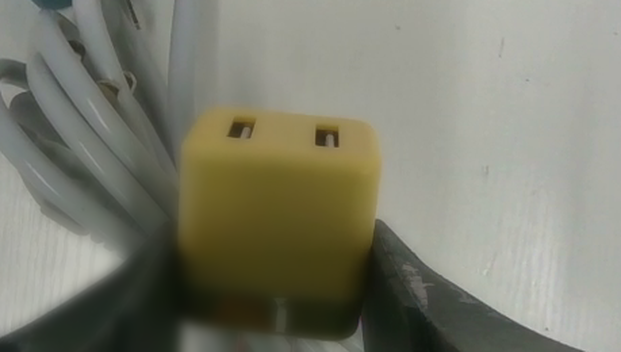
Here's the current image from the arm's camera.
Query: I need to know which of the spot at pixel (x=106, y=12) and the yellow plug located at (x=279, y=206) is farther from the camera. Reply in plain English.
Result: The spot at pixel (x=106, y=12) is more distant.
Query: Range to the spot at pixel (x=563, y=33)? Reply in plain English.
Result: Its depth is about 214 mm.
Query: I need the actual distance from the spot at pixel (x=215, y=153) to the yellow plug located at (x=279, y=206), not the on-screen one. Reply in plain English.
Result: I get 16 mm.
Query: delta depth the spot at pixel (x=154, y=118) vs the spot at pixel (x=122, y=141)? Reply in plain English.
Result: About 25 mm further away.
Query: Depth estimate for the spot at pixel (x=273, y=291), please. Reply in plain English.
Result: It's about 123 mm away.
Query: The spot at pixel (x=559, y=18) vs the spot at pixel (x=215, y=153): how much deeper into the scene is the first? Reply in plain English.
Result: Estimated 100 mm.
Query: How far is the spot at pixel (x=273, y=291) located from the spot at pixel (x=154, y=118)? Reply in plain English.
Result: Somewhere around 79 mm.
